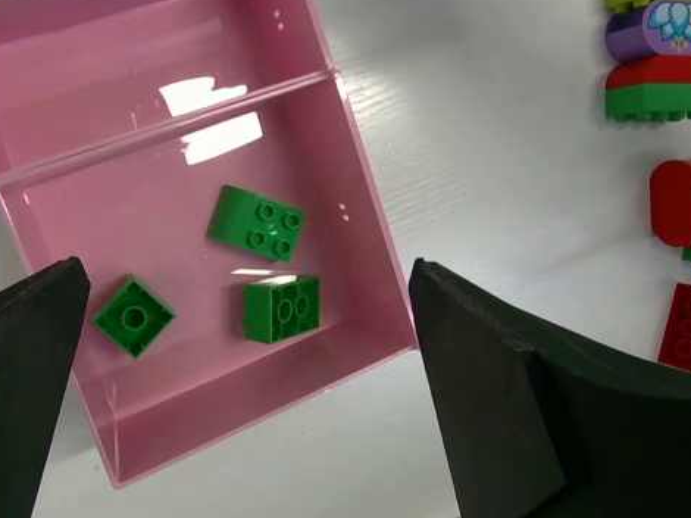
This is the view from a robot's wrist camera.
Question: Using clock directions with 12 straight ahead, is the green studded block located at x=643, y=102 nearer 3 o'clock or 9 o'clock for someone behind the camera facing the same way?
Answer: 3 o'clock

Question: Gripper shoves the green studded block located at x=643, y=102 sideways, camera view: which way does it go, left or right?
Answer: Right

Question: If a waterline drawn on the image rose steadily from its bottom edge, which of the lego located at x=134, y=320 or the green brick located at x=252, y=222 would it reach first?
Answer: The lego

